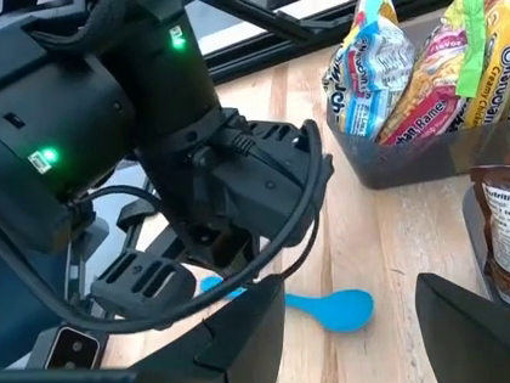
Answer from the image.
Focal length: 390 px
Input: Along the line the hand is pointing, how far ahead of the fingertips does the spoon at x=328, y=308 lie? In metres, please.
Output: Only counting the approach direction, the spoon at x=328, y=308 is forward of the fingertip plane by 0.181 metres.
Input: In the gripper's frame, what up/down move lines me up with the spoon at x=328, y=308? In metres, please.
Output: The gripper's vertical error to the spoon at x=328, y=308, expressed in its own frame, is 0.124 metres down.
